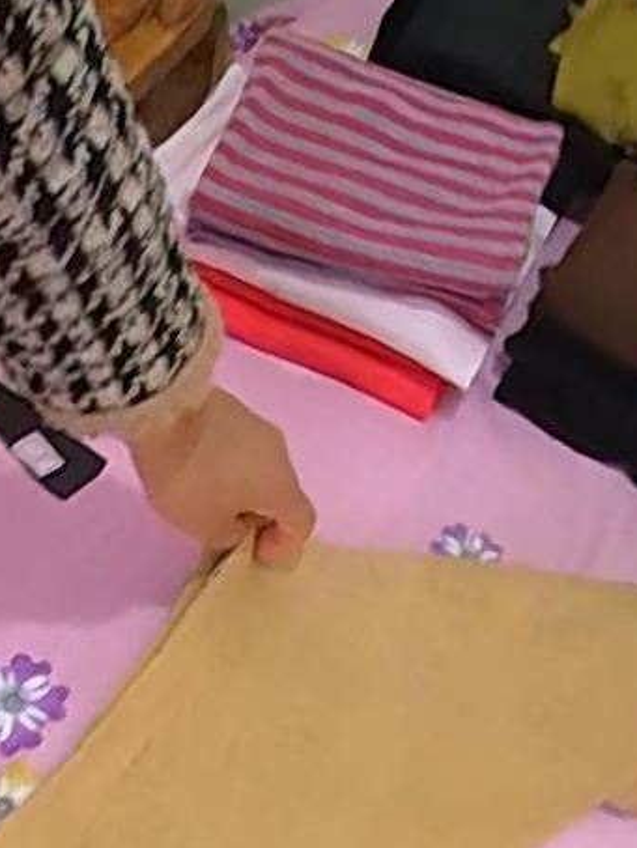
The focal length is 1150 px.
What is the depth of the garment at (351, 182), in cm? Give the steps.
Opposite edges: (225, 125), (534, 239)
Actual size: about 22.0 cm
Size in the image = sqrt((534 - 225)^2 + (239 - 125)^2) = 329 px
Depth = focal length * actual size / size in the image = 1150 * 22.0 / 329 = 76.9 cm
